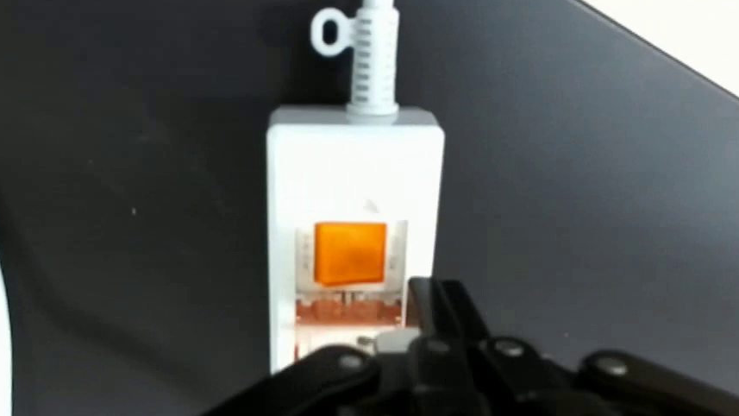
**How far into the scene is the orange button @ 351,252, counting from the camera?**
around 18.1 cm

**Measure the straight-line distance from the orange button @ 351,252 to the surface at 636,274.**
around 11.9 cm

**Estimate the real-world distance between the surface at 58,232 and the surface at 324,314.**
around 10.4 cm

**From the viewpoint of this shot, is the surface at 324,314 under 40 cm away? Yes or no?**
yes

**Which is the far one, the surface at 636,274 or the surface at 379,306?**
the surface at 636,274

